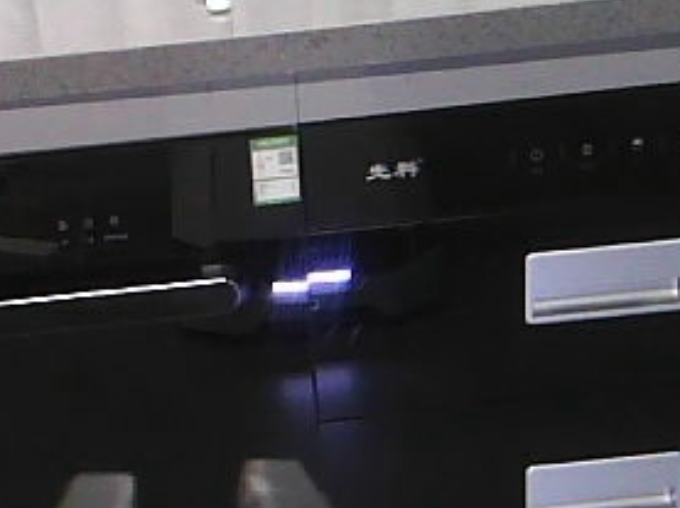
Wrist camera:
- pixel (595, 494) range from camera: 1.33 meters
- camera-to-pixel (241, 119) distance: 1.12 meters
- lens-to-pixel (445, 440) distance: 1.28 meters
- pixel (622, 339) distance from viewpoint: 1.27 meters
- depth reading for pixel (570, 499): 1.33 meters
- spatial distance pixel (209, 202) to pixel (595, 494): 0.52 meters
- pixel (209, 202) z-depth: 1.15 meters
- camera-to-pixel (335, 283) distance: 1.20 meters
